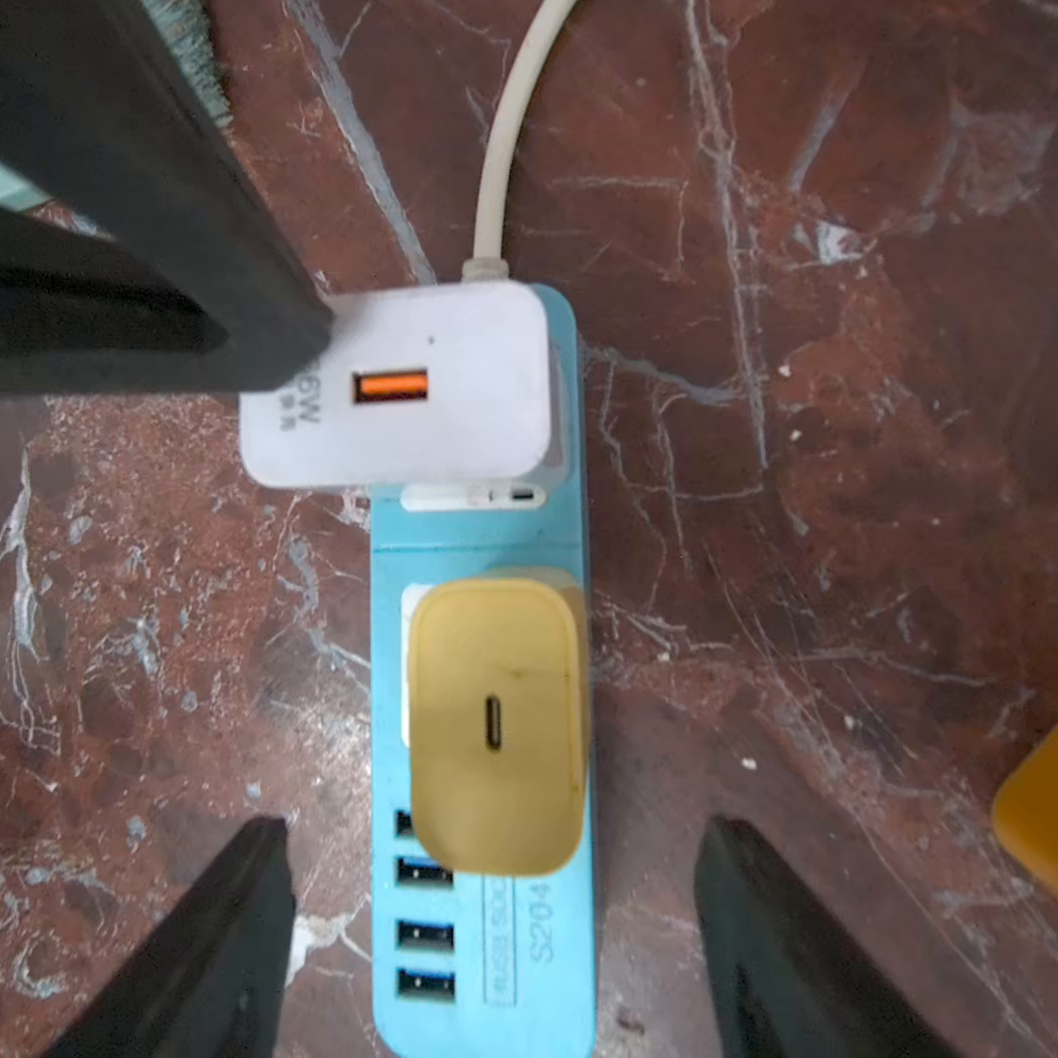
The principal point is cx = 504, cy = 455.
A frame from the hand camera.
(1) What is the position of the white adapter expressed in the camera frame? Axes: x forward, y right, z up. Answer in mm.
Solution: (104, -10, 9)
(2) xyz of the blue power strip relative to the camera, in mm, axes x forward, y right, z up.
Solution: (145, -2, -97)
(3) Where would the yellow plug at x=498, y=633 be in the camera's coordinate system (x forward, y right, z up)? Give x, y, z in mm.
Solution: (108, 1, -26)
